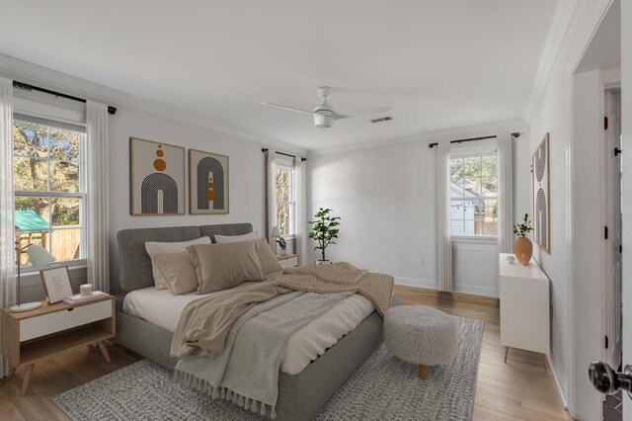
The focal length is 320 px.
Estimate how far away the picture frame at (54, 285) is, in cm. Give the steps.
Edges: (53, 267), (60, 302)
Physical size ~ 30.5 cm
Size in pixels = sqrt((60 - 53)**2 + (302 - 267)**2) = 36 px
Depth = focal length * physical size / size in pixels = 320 * 30.5 / 36 = 271.1 cm
